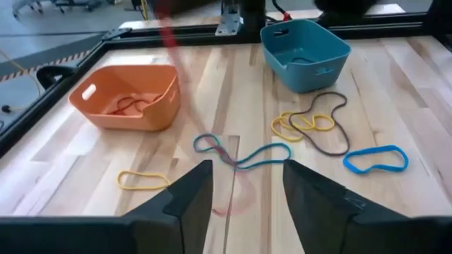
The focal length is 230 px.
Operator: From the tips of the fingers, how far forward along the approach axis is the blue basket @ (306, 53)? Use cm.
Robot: ~37.4 cm
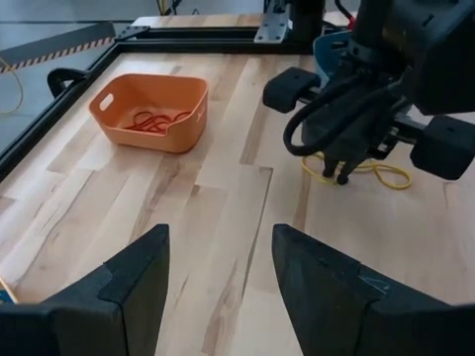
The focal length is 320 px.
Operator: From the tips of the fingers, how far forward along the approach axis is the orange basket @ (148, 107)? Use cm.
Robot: ~41.3 cm
